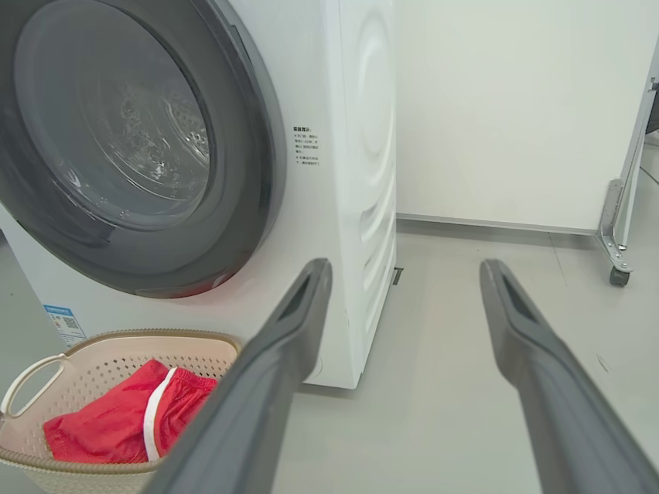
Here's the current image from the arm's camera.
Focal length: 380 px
Is the point at (283, 78) out past 50cm from the camera?
A: Yes B: No
B
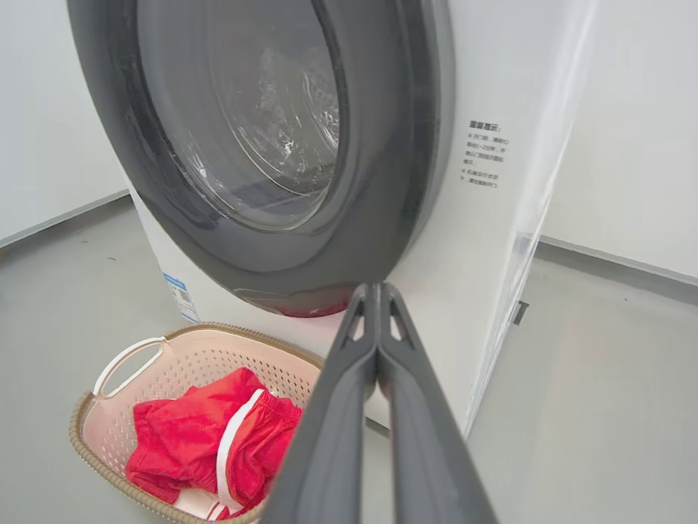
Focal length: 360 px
Is the basket at (79, 429) out past 70cm from the camera?
A: Yes B: No
B
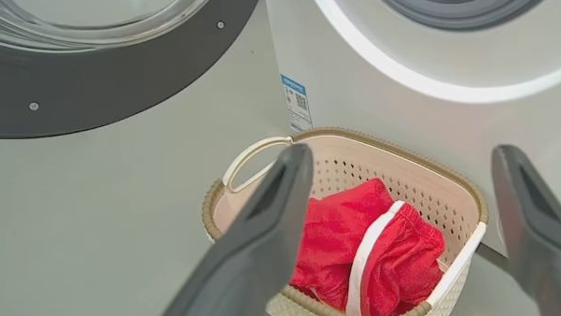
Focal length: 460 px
Is the white washing machine at (496, 62) out past 80cm from the camera?
A: Yes B: No
B
